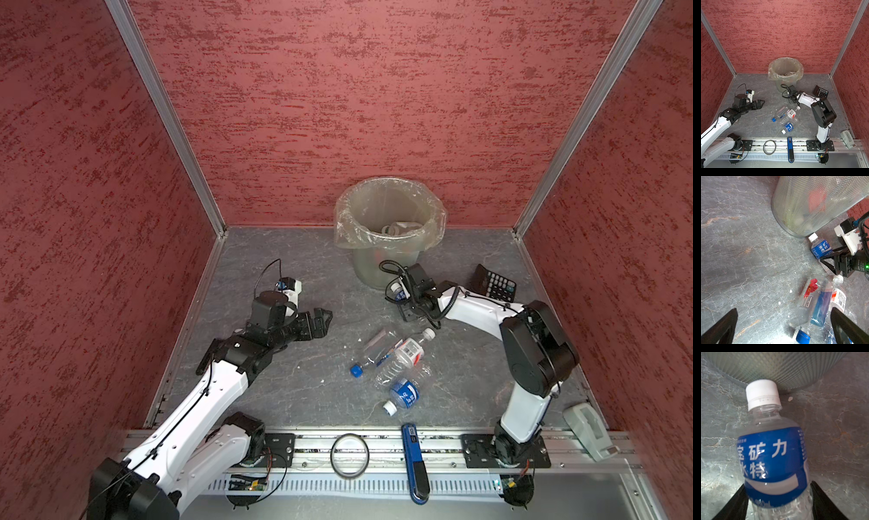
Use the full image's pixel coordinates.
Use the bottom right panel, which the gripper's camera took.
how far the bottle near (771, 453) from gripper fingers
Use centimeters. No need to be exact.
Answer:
Estimated at 5 cm.
